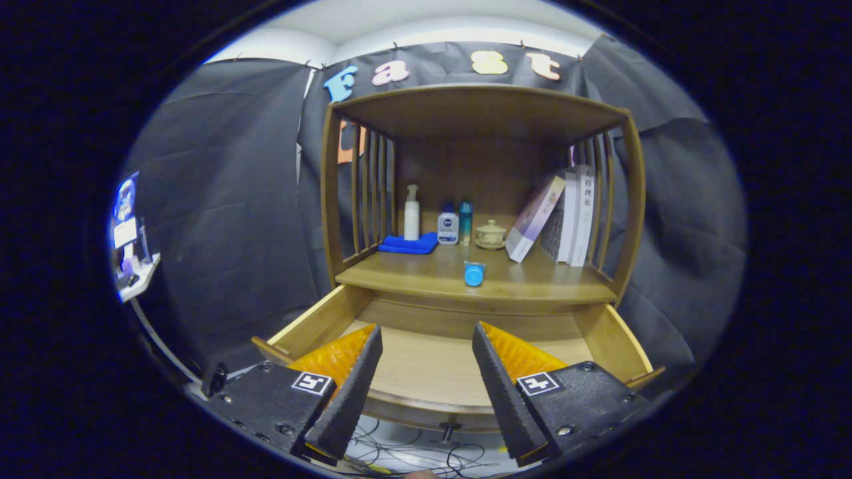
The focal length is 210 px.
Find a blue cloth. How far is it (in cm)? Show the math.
Location: (395, 245)
Edges: (378, 247), (437, 242)
Size in the image = sqrt((437 - 378)^2 + (247 - 242)^2) = 59 px
Real size ≈ 16.3 cm
Distance = focal length * real size / size in the image = 210 * 16.3 / 59 = 58.0 cm
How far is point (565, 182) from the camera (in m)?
0.401
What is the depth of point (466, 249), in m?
0.582
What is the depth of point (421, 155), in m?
0.620
